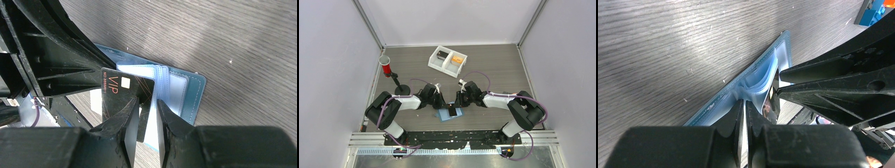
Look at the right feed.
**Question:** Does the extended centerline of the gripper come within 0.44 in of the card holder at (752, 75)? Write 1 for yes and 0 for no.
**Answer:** 0

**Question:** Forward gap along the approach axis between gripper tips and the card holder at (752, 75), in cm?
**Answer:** Something like 1.4 cm.

